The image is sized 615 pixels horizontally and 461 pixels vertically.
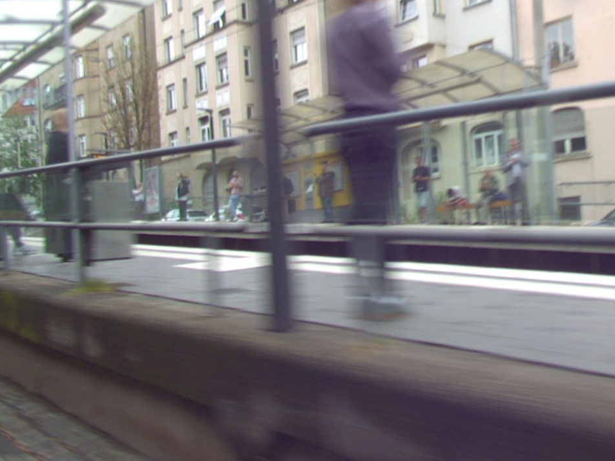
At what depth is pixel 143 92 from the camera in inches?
1762

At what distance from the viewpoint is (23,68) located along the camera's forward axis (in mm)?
10646

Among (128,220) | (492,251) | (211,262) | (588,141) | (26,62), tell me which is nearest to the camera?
(588,141)

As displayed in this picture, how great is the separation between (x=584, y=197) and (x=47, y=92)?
6.54 meters

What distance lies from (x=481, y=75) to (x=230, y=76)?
2764cm

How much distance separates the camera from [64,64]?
23.8 feet

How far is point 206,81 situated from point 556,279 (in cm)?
3965

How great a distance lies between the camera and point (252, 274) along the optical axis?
5104 mm

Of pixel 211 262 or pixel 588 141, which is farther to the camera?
pixel 211 262

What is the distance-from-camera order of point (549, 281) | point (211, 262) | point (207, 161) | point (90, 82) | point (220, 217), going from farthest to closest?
point (90, 82) > point (207, 161) > point (211, 262) > point (549, 281) > point (220, 217)

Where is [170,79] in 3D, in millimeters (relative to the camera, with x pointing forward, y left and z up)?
(47844, 9514, 10446)

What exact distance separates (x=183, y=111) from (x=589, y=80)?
46187 millimetres

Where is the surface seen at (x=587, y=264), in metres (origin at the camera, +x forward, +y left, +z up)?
(11.11, -5.03, -0.62)

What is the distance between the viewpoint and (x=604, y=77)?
1.72 m

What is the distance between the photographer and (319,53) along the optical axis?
3277mm

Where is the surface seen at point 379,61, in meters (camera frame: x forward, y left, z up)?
(3.04, -0.34, 0.78)

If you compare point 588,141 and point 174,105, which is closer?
point 588,141

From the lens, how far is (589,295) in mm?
10937

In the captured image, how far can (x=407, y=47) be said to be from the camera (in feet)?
9.53

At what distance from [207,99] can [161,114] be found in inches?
332

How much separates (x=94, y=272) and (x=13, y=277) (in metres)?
0.62

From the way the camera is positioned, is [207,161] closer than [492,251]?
No

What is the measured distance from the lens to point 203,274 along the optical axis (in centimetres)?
538
